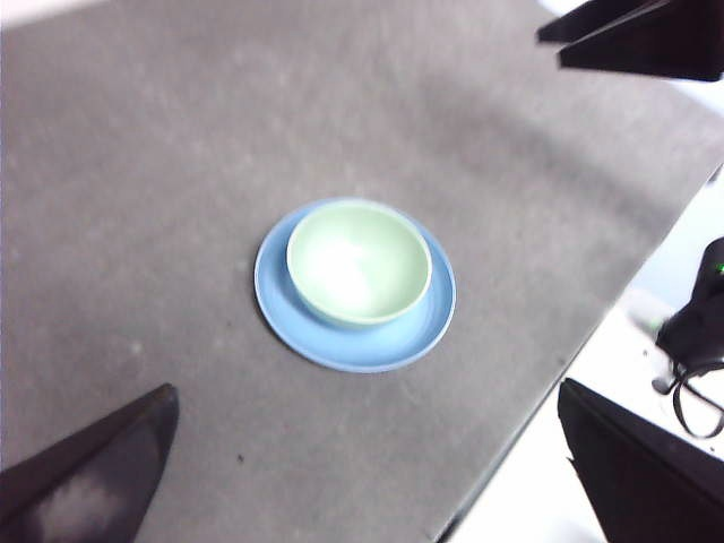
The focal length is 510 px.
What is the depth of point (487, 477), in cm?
44.1
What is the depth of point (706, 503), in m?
0.074
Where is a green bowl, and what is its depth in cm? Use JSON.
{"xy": [358, 259], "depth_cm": 53.5}
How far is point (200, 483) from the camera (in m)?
0.399
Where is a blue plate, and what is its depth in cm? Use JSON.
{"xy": [382, 347], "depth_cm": 48.4}
